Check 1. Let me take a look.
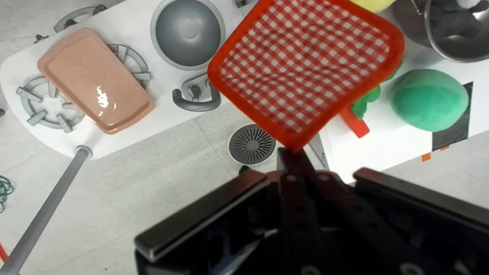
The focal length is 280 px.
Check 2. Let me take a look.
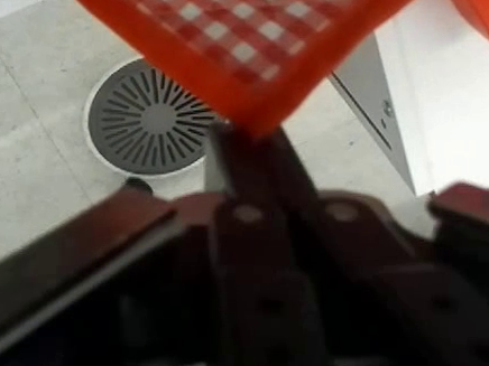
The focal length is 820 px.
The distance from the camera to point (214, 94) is 6 in.
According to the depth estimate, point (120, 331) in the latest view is 5 in from the camera.
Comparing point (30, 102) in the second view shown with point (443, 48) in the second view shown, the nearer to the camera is point (443, 48) in the second view shown.
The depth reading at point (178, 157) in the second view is 52 in.
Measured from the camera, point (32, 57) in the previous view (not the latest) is 24 in away.
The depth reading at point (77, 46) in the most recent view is 47 in.
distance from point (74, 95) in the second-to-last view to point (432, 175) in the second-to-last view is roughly 67 in
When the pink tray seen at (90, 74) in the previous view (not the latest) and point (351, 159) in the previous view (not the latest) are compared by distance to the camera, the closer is point (351, 159) in the previous view (not the latest).
